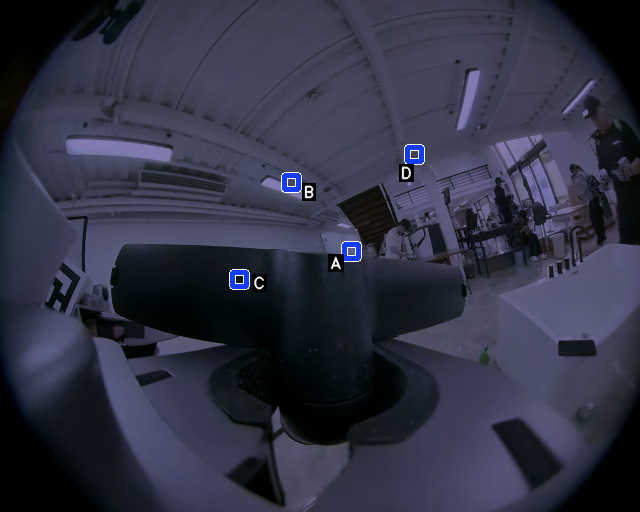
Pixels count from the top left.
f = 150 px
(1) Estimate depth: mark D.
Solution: ~2.60m
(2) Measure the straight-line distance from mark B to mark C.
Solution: ~3.05m
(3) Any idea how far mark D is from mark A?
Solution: ~4.06m
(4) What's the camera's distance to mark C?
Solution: ~0.08m
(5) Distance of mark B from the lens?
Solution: ~2.69m
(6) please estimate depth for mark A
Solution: ~6.07m
